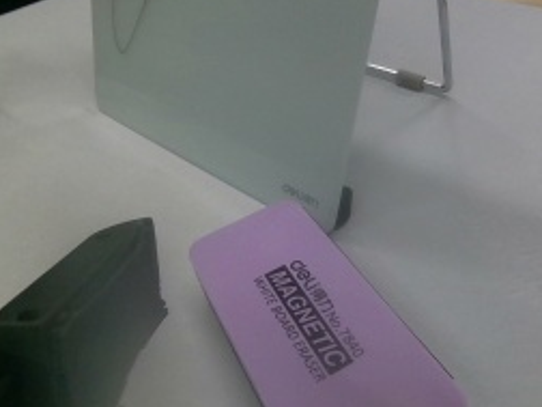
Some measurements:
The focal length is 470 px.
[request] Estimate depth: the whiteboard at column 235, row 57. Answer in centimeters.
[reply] approximately 22.7 centimeters
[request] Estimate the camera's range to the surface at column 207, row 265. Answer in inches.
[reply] approximately 7.0 inches
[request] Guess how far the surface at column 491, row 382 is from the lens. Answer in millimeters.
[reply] approximately 153 millimeters
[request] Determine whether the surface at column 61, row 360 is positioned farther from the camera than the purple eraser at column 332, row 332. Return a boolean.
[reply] false
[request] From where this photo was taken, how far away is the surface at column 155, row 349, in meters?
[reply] approximately 0.186 meters
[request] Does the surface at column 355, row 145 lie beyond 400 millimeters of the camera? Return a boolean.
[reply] false
